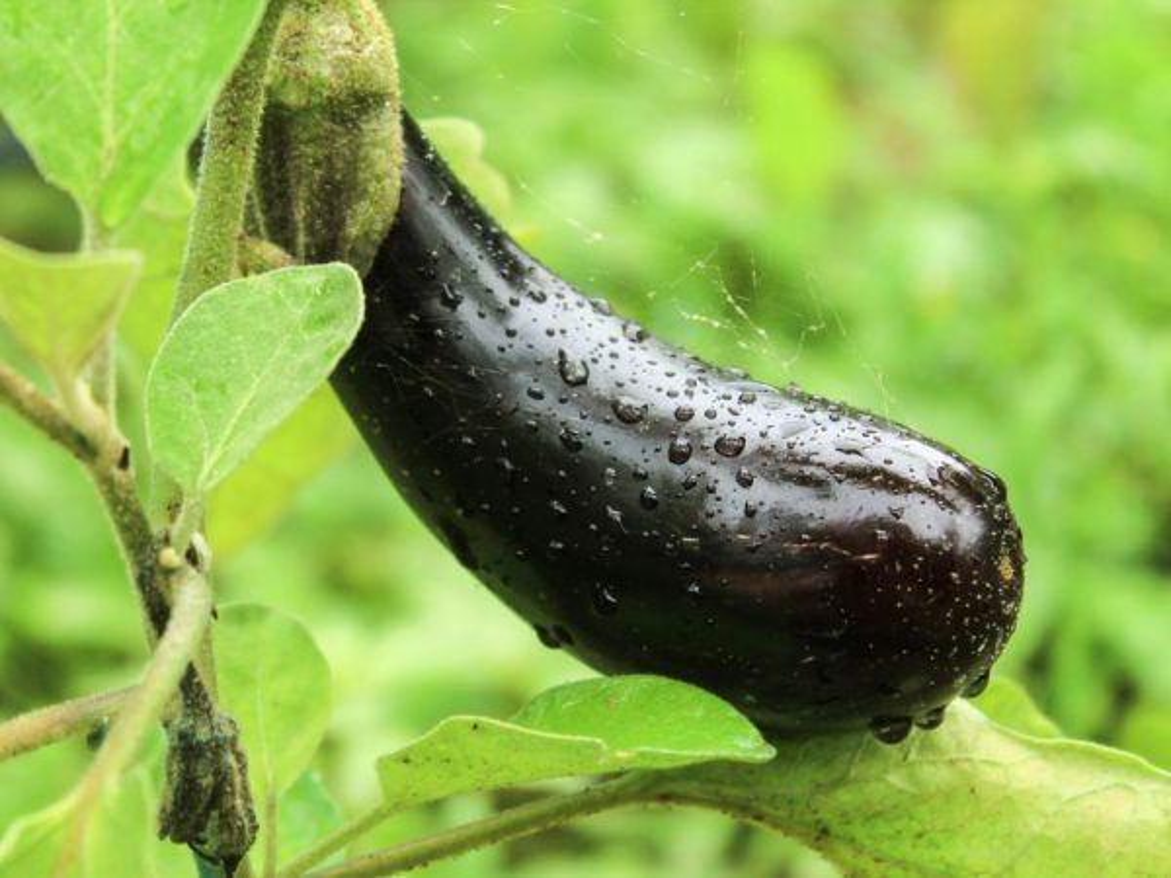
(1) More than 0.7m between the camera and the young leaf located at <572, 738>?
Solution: nope
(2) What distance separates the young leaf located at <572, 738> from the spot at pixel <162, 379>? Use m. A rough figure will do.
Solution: 0.10m
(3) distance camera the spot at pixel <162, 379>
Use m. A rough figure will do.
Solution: 0.50m
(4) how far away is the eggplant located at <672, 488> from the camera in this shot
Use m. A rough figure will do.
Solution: 0.55m
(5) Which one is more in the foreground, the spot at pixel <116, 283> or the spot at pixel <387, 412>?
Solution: the spot at pixel <116, 283>
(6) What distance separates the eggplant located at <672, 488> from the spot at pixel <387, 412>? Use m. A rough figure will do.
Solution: 0.06m
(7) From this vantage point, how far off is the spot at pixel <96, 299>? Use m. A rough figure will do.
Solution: 0.47m
